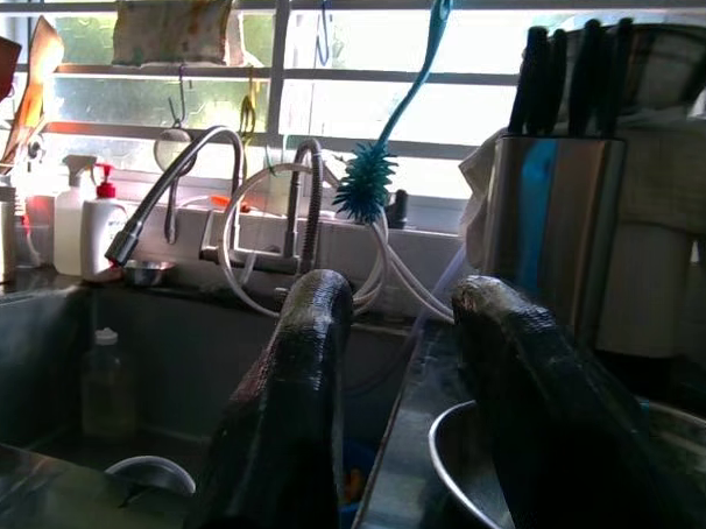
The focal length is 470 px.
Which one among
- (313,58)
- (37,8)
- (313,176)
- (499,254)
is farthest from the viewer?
(37,8)

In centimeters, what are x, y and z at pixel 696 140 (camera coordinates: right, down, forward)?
(34.2, -12.4, 46.3)

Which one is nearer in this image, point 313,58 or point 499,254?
point 499,254

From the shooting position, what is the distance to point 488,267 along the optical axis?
43.1 centimetres

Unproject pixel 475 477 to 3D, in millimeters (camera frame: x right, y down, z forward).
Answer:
(70, 122, 267)

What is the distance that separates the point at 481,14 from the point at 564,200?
0.391 metres

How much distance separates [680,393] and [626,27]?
35.3 centimetres

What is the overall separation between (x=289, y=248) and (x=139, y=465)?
0.333 m

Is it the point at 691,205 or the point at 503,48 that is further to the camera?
the point at 503,48

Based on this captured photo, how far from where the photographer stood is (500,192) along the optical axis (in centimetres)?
42.5

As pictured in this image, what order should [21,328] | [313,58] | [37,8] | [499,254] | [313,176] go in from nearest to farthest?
[499,254] < [313,176] < [21,328] < [313,58] < [37,8]

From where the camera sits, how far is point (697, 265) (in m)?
0.495

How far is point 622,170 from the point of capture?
0.386m

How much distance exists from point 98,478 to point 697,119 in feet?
1.925

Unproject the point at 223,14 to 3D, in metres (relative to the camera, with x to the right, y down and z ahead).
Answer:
(-0.206, -0.396, 0.730)

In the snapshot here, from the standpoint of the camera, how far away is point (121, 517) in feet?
0.733

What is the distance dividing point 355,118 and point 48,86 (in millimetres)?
559

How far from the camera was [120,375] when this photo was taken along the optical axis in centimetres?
69.1

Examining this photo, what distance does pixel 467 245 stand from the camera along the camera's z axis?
0.520m

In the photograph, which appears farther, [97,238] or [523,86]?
[97,238]

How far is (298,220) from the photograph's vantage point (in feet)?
2.268

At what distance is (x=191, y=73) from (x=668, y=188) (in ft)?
2.272

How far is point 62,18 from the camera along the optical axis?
2.725 ft
